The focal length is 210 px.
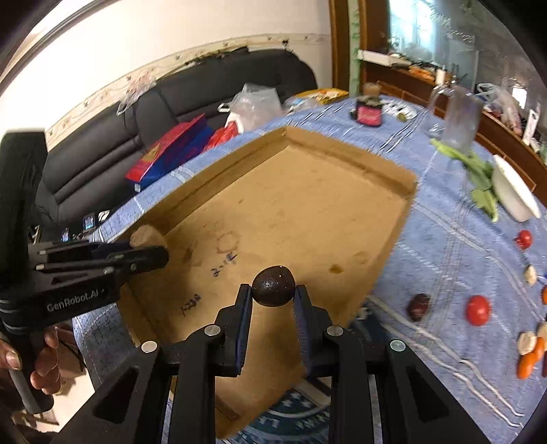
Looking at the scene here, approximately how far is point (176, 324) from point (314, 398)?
126mm

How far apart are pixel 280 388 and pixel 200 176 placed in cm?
22.5

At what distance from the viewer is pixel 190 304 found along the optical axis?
16.7 cm

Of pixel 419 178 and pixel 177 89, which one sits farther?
pixel 177 89

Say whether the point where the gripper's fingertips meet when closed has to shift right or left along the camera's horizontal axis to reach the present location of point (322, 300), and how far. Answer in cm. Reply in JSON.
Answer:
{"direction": "right", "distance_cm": 4.1}

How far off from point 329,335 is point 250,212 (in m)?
0.170

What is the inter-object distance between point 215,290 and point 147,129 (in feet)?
3.216

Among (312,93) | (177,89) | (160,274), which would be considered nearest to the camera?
(160,274)

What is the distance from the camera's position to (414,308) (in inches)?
5.31

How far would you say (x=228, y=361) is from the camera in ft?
0.207

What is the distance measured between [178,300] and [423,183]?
335mm

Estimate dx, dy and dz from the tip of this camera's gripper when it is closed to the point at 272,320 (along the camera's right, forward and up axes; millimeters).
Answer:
(1, 26, -30)

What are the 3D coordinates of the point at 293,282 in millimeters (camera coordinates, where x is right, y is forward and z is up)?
(14, 122, -28)

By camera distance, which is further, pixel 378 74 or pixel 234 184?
pixel 378 74

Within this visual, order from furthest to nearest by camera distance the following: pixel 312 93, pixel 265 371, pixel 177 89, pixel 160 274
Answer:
pixel 312 93 → pixel 177 89 → pixel 160 274 → pixel 265 371

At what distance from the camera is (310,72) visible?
1.004 m

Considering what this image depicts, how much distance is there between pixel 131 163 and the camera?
80.0cm

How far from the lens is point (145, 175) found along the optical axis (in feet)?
1.825

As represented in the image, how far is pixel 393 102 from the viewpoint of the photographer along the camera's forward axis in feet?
1.395

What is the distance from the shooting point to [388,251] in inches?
5.86

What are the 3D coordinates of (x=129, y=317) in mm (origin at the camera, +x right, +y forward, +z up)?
(-113, 132, -66)

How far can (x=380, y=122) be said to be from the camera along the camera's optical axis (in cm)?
34.2

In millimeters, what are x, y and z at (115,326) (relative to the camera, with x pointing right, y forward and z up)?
(-153, 151, -90)

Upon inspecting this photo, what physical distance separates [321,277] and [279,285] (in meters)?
0.070

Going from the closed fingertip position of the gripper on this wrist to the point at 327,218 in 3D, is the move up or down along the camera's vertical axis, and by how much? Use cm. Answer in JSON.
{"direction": "up", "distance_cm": 5.4}

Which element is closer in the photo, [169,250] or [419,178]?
[169,250]

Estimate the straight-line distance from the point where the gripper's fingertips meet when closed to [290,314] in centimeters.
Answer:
4.0
